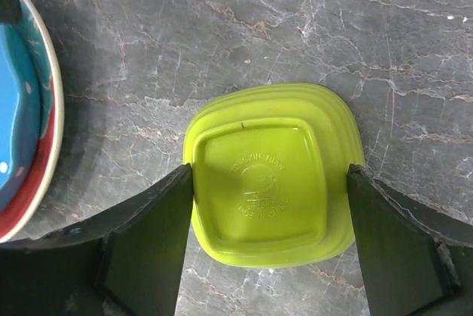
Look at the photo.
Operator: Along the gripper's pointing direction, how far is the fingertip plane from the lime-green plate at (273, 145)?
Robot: 7 mm
